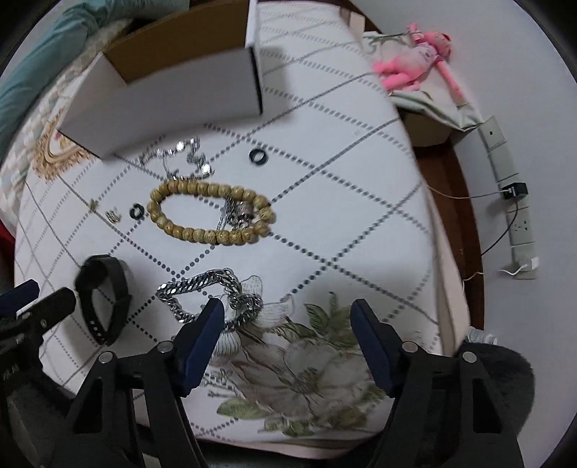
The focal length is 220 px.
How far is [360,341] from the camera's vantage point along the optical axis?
9.4cm

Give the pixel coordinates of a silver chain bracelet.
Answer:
(213, 296)

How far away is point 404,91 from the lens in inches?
14.56

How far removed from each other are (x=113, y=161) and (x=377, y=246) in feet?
0.800

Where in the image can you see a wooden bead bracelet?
(211,212)

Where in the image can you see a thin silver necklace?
(180, 154)

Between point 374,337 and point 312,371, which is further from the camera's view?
point 312,371

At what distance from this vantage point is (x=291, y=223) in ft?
0.481

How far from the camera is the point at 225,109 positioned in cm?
14.3

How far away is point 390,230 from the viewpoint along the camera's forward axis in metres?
0.145

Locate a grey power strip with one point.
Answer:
(512, 201)

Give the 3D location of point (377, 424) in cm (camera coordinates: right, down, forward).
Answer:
(7.4, 14.8, 12.7)

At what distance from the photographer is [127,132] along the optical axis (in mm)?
136

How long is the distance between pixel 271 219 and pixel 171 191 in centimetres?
8.1

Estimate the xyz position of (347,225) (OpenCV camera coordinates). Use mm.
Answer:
(41, -13, 146)

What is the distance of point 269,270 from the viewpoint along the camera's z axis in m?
0.143

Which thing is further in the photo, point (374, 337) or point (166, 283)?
point (166, 283)

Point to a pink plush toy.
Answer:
(414, 58)

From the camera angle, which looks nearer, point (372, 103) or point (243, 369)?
point (243, 369)

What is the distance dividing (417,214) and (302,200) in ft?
0.286

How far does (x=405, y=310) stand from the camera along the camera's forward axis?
138mm

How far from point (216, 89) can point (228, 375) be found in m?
0.200
